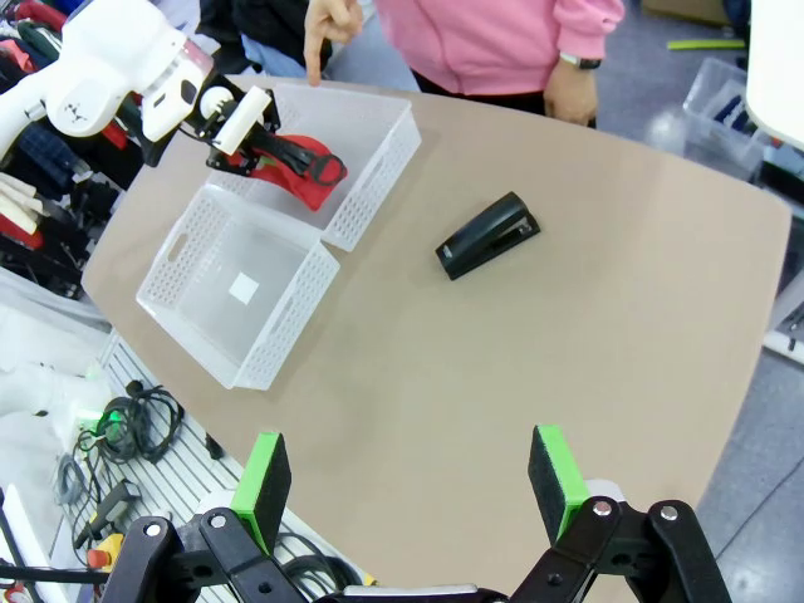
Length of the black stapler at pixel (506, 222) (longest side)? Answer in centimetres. 11.1 centimetres
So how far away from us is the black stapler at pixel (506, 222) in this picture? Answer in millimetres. 471 millimetres
